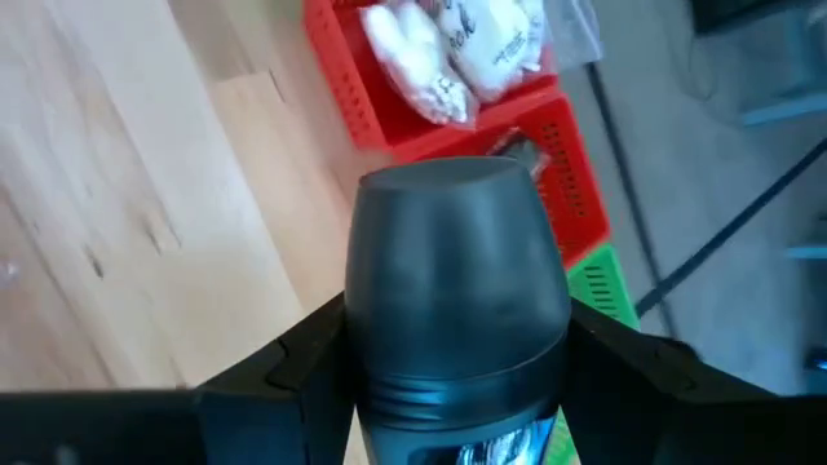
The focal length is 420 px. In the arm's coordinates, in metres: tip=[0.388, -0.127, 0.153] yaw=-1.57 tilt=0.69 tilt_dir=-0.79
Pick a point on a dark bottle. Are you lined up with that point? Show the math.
Dark bottle: pixel (455, 278)
Spot straight below the gripper: (291, 289)
Offset right in the picture ≈ -0.023 m (measured parallel to the ground, though from here the point appears right of the landing spot)
Offset up in the picture ≈ 0.007 m
Picture right, in the arm's axes = (cos(yaw), sin(yaw)) = (cos(-1.57), sin(-1.57)) = (0.001, -1.000)
Picture up, in the arm's axes = (-sin(yaw), cos(yaw)) = (1.000, 0.001)
Move = offset right * picture right + offset up * picture up = -0.023 * (0.001, -1.000) + 0.007 * (1.000, 0.001) = (0.007, 0.023) m
Goal = tip + move = (0.388, -0.127) + (0.007, 0.023) = (0.395, -0.104) m
Length of the move = sqrt(0.007^2 + 0.023^2) = 0.024 m
Lined up (within 0.02 m)? 0.024 >= 0.02, so no
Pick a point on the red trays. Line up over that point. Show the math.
Red trays: pixel (517, 142)
Spot straight below the gripper: (291, 289)
Offset right in the picture ≈ 0.153 m
Offset up in the picture ≈ 0.107 m
Picture right, in the arm's axes = (cos(yaw), sin(yaw)) = (cos(-1.57), sin(-1.57)) = (0.001, -1.000)
Picture up, in the arm's axes = (-sin(yaw), cos(yaw)) = (1.000, 0.001)
Move = offset right * picture right + offset up * picture up = 0.153 * (0.001, -1.000) + 0.107 * (1.000, 0.001) = (0.107, -0.153) m
Goal = tip + move = (0.388, -0.127) + (0.107, -0.153) = (0.495, -0.280) m
Length of the move = sqrt(0.107^2 + (-0.153)^2) = 0.187 m
Lined up already (within 0.02 m)? 0.187 >= 0.02, so no
